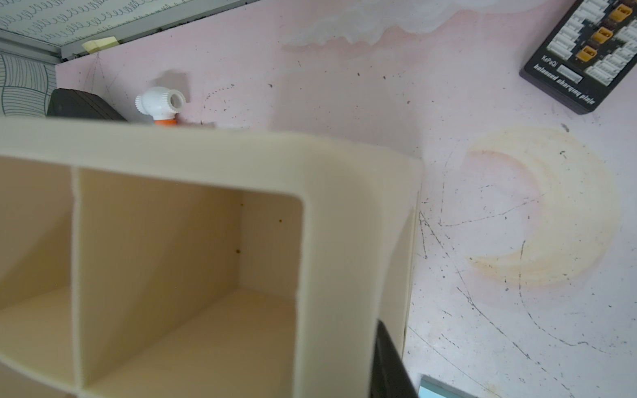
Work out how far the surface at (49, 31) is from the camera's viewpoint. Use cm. Somewhere near 50.4 cm.
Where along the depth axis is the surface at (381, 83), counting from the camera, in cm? Somewhere near 30.1 cm.
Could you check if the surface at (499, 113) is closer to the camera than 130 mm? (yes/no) No.
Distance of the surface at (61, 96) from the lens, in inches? It's roughly 17.3 in from the lens.
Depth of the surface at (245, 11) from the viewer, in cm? 36.2 cm or so.
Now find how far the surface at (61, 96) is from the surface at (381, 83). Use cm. About 48.2 cm.
